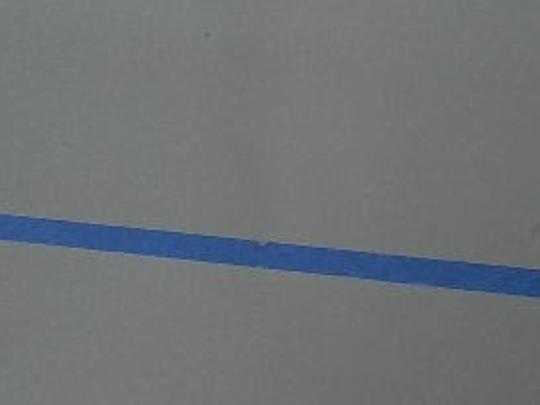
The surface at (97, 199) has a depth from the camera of 14.1 in.
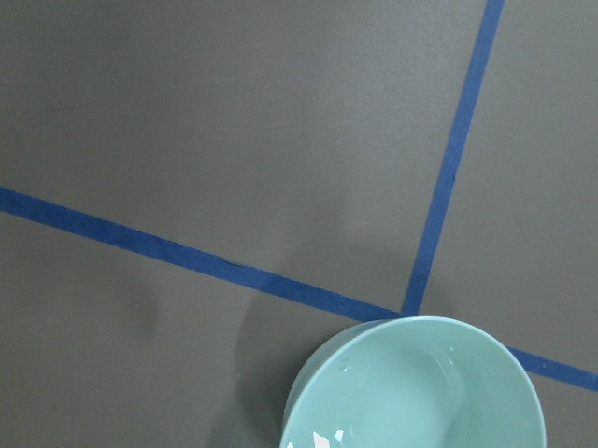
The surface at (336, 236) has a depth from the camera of 8.6 in.
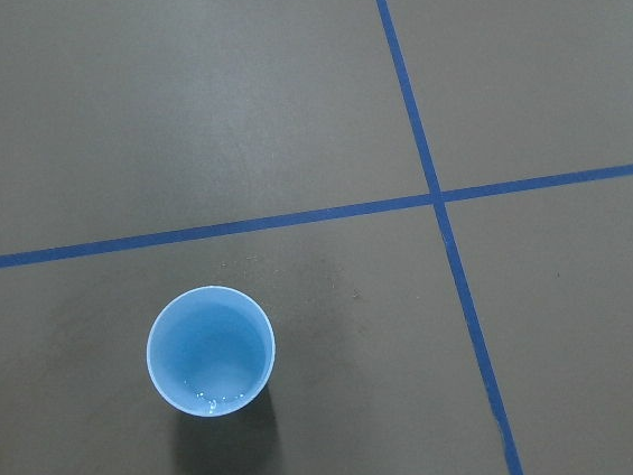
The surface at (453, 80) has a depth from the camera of 19.4 in.
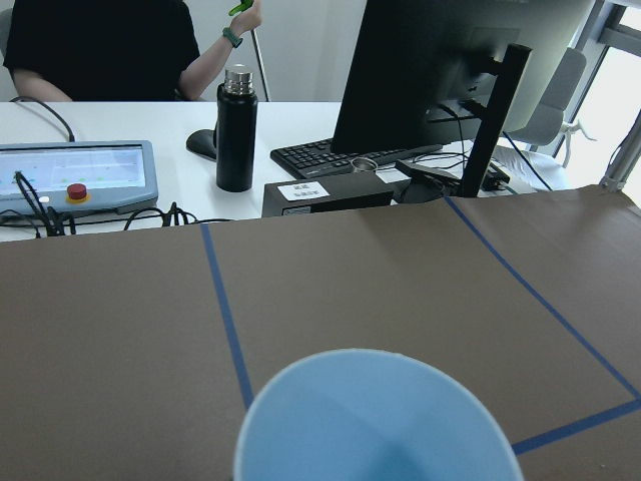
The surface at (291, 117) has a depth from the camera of 47.9 in.
